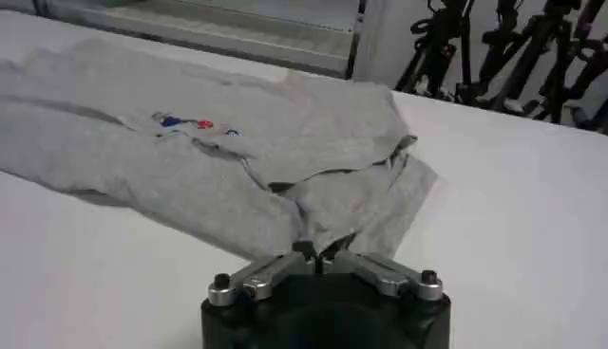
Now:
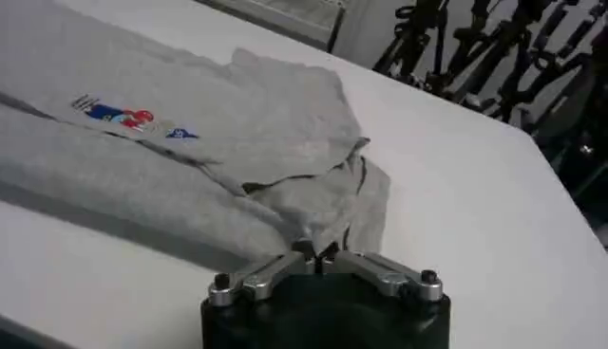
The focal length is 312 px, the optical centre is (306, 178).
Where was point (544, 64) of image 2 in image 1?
[590, 53]
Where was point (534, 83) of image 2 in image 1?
[581, 77]
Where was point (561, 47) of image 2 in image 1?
[606, 32]
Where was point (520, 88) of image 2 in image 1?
[566, 84]
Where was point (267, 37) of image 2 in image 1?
[281, 74]
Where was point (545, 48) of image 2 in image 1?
[589, 37]
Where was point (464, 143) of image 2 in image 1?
[536, 161]
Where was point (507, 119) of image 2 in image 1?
[558, 120]
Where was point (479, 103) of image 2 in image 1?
[521, 108]
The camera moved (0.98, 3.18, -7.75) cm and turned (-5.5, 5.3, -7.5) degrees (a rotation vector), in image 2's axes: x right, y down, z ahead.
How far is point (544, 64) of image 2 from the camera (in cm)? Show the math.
Match in image 1: (590, 53)
Lens distortion: small
With the camera's turn undone = (590, 53) rotated by (5.5, -5.3, 7.5) degrees = (565, 64)
Shift in x = 565 - 544 = 21 px
Pixels from centre = 565 - 306 = 259 px
Depth = (focal length * move right - pixels from centre * move ahead) / shift = (312 * 0.98 - 259 * (-7.75)) / 21 = (305.76 - (-2007.25)) / 21 = 2313.01 / 21 = 110.1 cm
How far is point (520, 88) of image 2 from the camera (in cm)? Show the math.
Match in image 1: (566, 84)
Lens distortion: small
With the camera's turn undone = (566, 84) rotated by (5.5, -5.3, 7.5) degrees = (538, 90)
Shift in x = 538 - 520 = 18 px
Pixels from centre = 538 - 306 = 232 px
Depth = (focal length * move right - pixels from centre * move ahead) / shift = (312 * 0.98 - 232 * (-7.75)) / 18 = (305.76 - (-1798)) / 18 = 2103.76 / 18 = 116.9 cm
